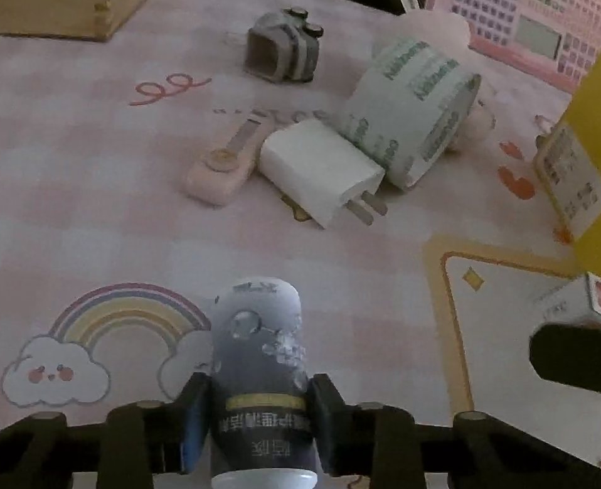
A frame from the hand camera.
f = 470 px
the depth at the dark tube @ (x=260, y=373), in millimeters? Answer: 133
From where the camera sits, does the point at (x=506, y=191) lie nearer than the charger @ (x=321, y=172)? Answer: nope
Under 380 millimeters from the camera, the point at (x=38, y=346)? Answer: yep
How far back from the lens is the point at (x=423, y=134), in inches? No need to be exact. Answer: 9
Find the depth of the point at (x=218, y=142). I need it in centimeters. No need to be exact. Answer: 23
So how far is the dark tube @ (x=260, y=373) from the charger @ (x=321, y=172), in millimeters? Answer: 116
